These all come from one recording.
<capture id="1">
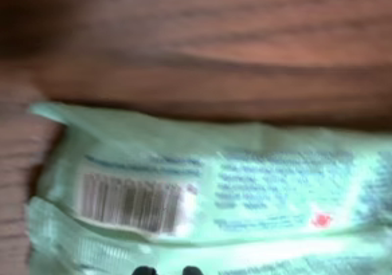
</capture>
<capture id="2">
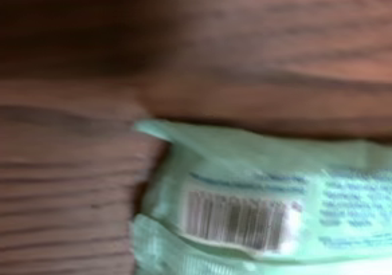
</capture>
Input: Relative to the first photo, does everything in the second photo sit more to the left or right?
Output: Right
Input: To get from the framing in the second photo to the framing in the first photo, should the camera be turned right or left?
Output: Right
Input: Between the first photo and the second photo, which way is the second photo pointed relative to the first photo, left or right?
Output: Left
